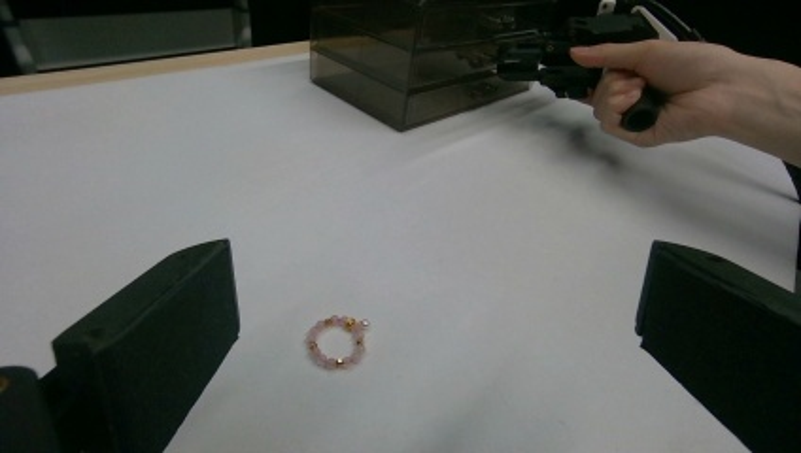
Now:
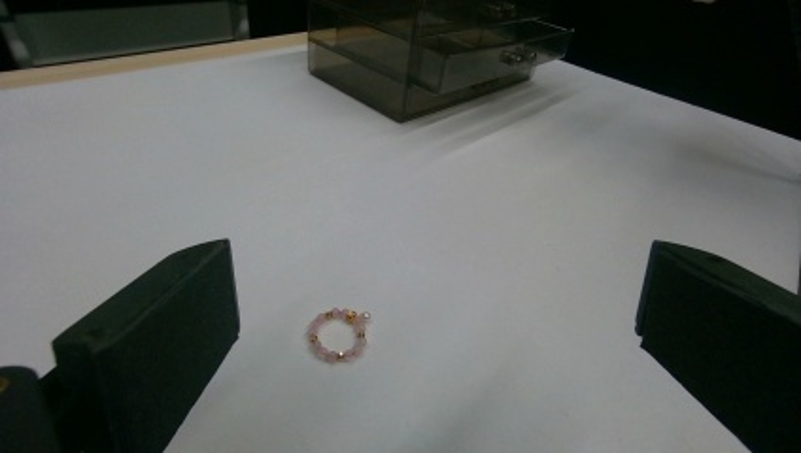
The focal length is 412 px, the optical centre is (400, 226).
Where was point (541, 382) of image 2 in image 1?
[538, 390]
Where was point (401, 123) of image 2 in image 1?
[401, 132]
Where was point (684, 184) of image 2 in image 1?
[682, 194]
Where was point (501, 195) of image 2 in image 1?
[500, 204]
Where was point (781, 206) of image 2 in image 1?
[777, 218]
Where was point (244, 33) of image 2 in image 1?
[246, 40]
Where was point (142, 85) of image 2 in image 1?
[145, 92]
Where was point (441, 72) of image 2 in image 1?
[441, 82]
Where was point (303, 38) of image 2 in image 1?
[305, 47]
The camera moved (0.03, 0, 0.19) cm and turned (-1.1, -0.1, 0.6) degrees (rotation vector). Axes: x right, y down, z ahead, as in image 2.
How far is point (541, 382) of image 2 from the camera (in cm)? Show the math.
Match in image 1: (538, 390)
Lens distortion: small
Without the rotation = (538, 390) rotated by (1.1, 0.1, -0.6) degrees = (539, 380)
Shift in x = 539 − 541 = -2 px, too small to triangulate
Estimated depth ≈ 18.6 cm
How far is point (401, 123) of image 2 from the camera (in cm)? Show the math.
Match in image 1: (401, 132)
Lens distortion: small
Without the rotation = (401, 132) rotated by (1.1, 0.1, -0.6) degrees = (401, 124)
Shift in y = 124 − 123 = 1 px, too small to triangulate
Estimated depth ≈ 35.9 cm
